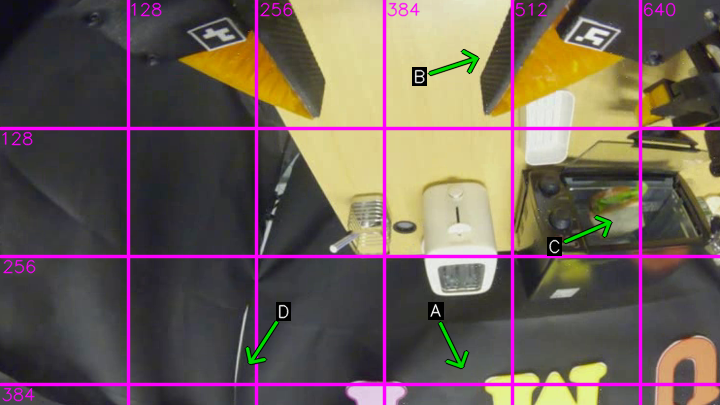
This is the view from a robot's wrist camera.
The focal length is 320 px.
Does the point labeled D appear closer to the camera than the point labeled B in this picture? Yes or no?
No.
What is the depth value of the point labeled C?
About 0.387 meters.
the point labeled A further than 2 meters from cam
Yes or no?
No.
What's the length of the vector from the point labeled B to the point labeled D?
About 0.965 meters.
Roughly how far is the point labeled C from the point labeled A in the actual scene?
About 0.535 meters.
